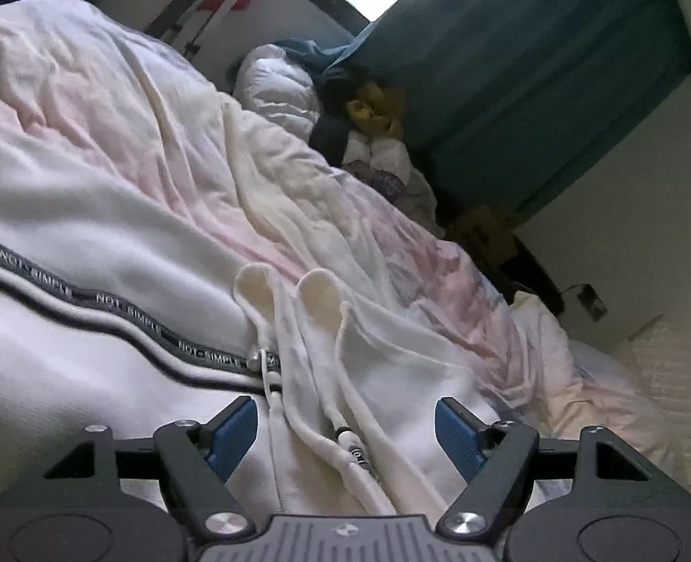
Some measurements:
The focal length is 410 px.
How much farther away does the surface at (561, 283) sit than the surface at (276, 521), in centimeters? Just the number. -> 185
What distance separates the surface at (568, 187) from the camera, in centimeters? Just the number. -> 212
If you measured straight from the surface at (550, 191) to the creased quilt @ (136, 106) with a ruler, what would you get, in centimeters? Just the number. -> 230
